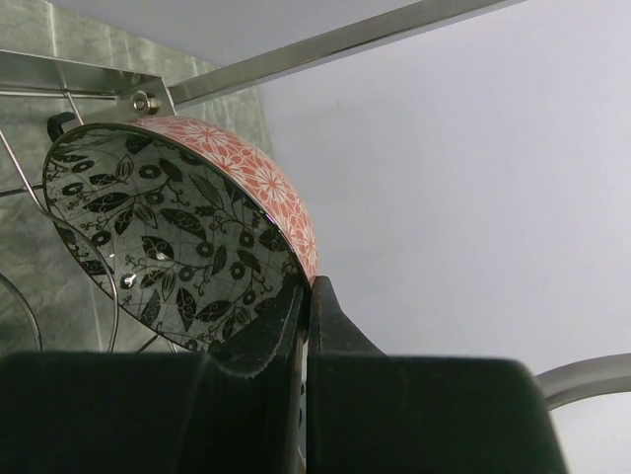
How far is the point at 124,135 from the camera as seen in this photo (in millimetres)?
143

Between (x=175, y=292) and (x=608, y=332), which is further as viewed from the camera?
(x=608, y=332)

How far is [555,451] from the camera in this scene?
2.9 cm

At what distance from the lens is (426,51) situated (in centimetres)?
51.2

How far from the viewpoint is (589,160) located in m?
0.501

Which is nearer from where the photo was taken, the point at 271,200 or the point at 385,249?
the point at 271,200

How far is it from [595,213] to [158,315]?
0.558 meters

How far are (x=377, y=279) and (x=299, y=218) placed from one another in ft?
1.565

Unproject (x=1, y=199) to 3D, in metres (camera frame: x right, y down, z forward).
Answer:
(-0.150, -0.016, 0.179)

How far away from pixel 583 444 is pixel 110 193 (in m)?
0.742

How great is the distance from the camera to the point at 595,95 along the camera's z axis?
1.583 ft

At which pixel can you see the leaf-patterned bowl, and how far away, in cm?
[168,237], 18.1 cm

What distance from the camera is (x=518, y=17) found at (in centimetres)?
48.0

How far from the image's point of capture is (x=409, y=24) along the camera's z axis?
6.50 inches

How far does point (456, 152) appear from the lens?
53.4cm

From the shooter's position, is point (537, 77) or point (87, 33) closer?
point (87, 33)

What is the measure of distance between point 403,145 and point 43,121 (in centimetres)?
43.5

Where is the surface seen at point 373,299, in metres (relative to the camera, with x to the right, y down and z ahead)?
(0.078, 0.101, 0.608)
